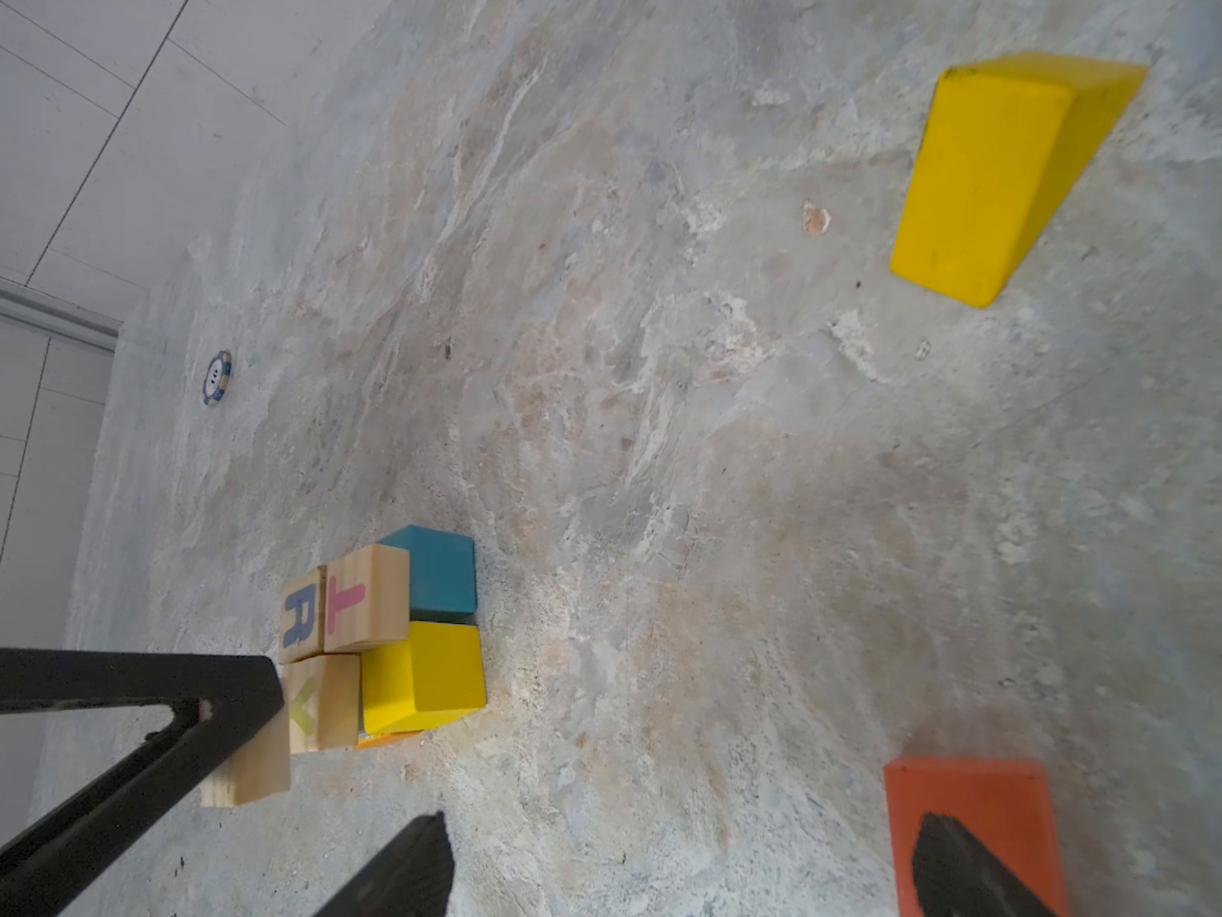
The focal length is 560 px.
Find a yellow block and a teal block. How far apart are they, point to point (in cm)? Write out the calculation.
Yellow block: at (1024, 113), depth ≈ 11.5 cm
Teal block: at (439, 551), depth ≈ 21.3 cm
Offset in the image plane ≈ 18.4 cm
Depth offset = 21.3 - 11.5 = 9.8 cm
Distance = √(offset in the image plane² + depth offset²) = √(18.4² + 9.8²) = 20.8 cm
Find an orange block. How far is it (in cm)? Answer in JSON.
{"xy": [991, 793], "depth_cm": 10.8}
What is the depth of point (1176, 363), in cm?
11.6
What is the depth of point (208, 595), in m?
0.37
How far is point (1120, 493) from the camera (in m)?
0.12
